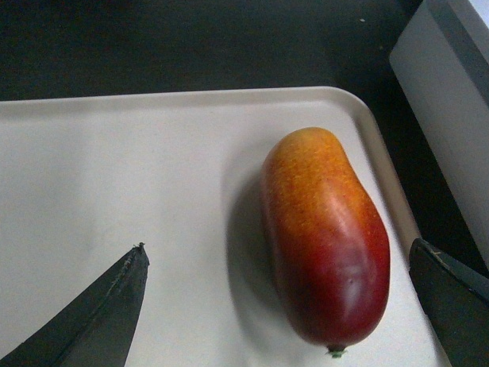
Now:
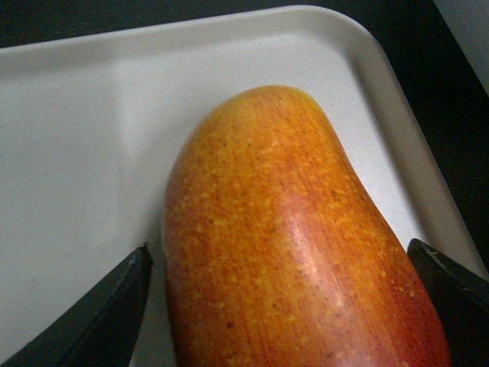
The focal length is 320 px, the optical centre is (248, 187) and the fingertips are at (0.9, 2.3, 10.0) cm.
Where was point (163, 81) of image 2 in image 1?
[246, 119]
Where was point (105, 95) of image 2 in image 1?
[213, 123]
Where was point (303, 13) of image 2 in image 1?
[328, 91]
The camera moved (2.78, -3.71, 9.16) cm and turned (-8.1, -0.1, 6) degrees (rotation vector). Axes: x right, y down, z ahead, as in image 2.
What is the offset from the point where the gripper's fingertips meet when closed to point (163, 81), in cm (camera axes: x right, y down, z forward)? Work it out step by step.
In image 1: (246, 119)
Lens distortion: small
Corrected for the turn = (246, 119) rotated by (8.1, 0.1, -6) degrees = (237, 71)
Parallax in x = 237 − 163 = 74 px
Pixels from centre = 237 − 248 = -11 px
Depth = (focal length × move right − pixels from centre × move ahead) ÷ parallax = (320 × 2.78 − (-11) × 9.16) ÷ 74 = (889.6 − (-100.76)) ÷ 74 = 990.36 ÷ 74 = 13.4 cm
Right of the camera = (x − centre x) × depth ÷ focal length = (163 − 248) × 13.4 ÷ 320 = -3.6 cm
Down from the camera = (y − centre y) × depth ÷ focal length = (81 − 187) × 13.4 ÷ 320 = -4.4 cm
Offset = (right, down, depth) − fingertips = (-3.6, -4.4, 13.4) − (0.9, 2.3, 10.0) = (-4.5, -6.7, 3.4) cm
Is that point where the fingertips would close? no
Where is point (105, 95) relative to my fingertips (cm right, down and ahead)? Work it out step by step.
In image 1: (213, 123)
Lens distortion: small
Corrected for the turn = (213, 123) rotated by (8.1, 0.1, -6) degrees = (203, 79)
Parallax in x = 203 − 105 = 98 px
Pixels from centre = 203 − 248 = -45 px
Depth = (focal length × move right − pixels from centre × move ahead) ÷ parallax = (320 × 2.78 − (-45) × 9.16) ÷ 98 = (889.6 − (-412.2)) ÷ 98 = 1301.8 ÷ 98 = 13.3 cm
Right of the camera = (x − centre x) × depth ÷ focal length = (105 − 248) × 13.3 ÷ 320 = -5.9 cm
Down from the camera = (y − centre y) × depth ÷ focal length = (95 − 187) × 13.3 ÷ 320 = -3.8 cm
Offset = (right, down, depth) − fingertips = (-5.9, -3.8, 13.3) − (0.9, 2.3, 10.0) = (-6.8, -6.1, 3.3) cm
Is that point where the fingertips would close? no
